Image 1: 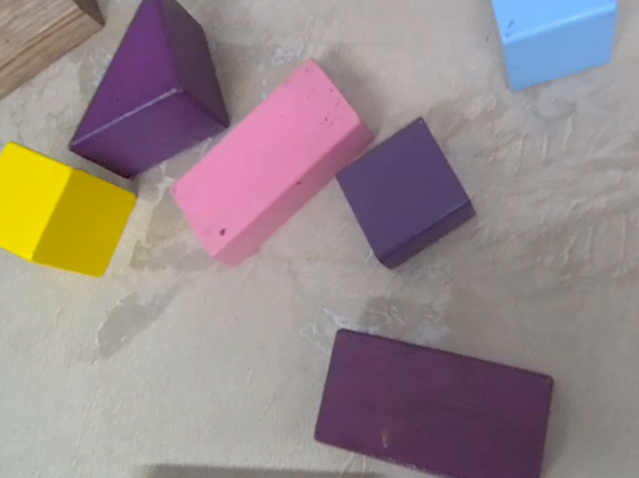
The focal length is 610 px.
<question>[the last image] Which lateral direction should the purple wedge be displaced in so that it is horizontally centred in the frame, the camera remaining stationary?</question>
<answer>right</answer>
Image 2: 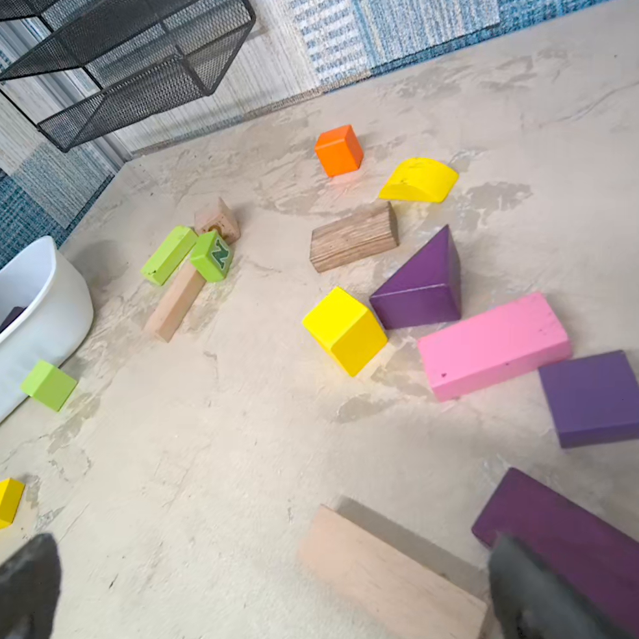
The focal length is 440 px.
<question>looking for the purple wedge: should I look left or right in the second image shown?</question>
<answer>right</answer>
